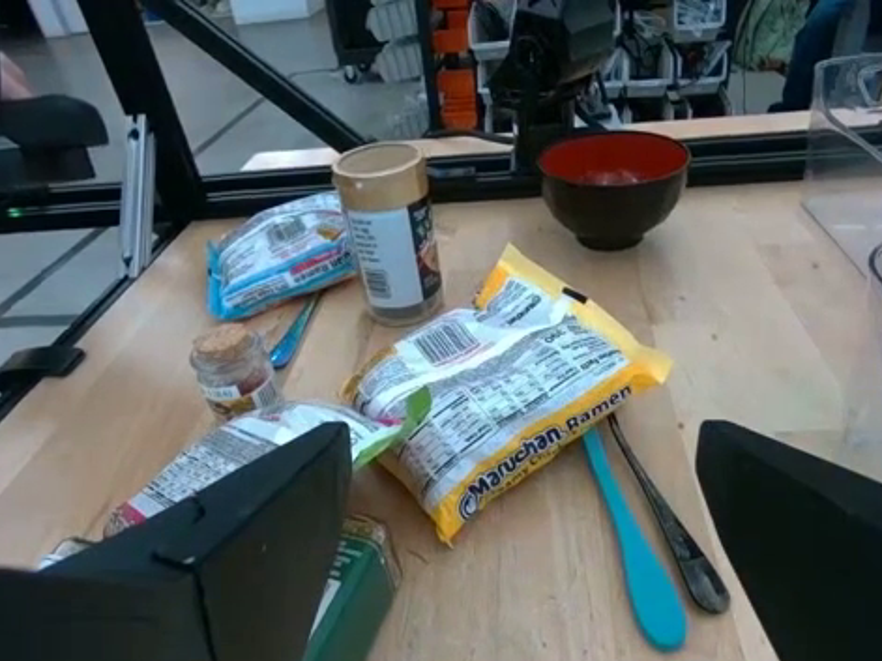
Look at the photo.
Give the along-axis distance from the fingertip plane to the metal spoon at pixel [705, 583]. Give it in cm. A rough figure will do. Still 10 centimeters.
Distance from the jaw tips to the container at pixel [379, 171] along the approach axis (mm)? Roughly 287 millimeters.
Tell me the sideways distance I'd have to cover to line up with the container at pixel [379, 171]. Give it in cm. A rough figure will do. 6 centimeters left to line up with the container at pixel [379, 171].
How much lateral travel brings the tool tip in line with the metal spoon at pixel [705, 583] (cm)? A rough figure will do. 9 centimeters right to line up with the metal spoon at pixel [705, 583].
